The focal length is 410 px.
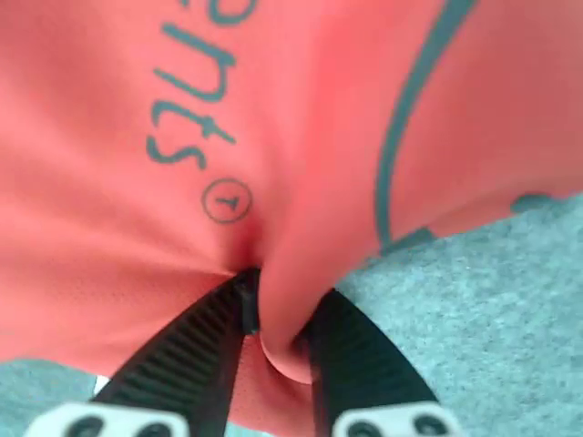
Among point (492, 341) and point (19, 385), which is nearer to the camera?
point (492, 341)

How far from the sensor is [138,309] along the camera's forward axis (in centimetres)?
12.9

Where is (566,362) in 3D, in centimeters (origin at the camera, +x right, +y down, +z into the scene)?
(9.4, 5.1, 14.5)

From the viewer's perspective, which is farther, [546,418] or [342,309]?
[546,418]

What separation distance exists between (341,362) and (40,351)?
106 mm

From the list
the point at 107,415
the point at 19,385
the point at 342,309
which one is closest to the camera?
the point at 107,415

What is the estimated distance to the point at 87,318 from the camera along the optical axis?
0.129 m

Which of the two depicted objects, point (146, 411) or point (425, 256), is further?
point (425, 256)

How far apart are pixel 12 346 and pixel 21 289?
0.086 feet

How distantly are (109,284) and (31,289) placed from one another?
23mm

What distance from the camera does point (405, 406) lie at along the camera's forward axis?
0.080 m

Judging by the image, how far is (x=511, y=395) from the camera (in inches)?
6.33

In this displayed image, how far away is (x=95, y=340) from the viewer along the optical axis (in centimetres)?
13.5

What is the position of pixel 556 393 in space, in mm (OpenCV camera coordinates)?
(100, 68, 160)

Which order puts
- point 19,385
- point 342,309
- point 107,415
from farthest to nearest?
point 19,385, point 342,309, point 107,415

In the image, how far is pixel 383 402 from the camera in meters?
0.082

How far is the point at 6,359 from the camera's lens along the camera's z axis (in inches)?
5.56

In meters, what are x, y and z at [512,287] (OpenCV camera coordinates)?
(0.062, 0.020, 0.120)

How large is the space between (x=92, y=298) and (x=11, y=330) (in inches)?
1.19

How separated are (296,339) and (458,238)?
0.053 meters

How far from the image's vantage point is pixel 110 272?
126 mm

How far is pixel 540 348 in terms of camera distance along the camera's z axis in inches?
5.49
